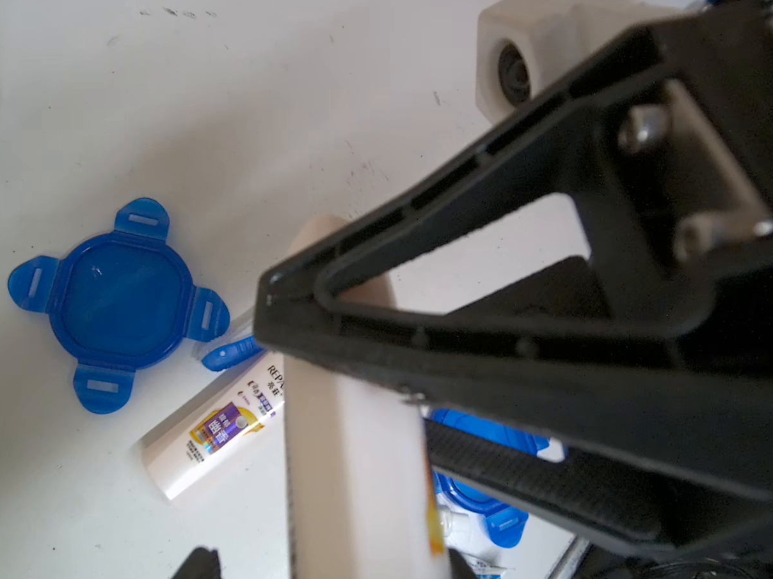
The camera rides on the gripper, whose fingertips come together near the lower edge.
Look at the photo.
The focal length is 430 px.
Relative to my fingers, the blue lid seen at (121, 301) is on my left.
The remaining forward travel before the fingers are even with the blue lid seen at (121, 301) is 7.2 inches.
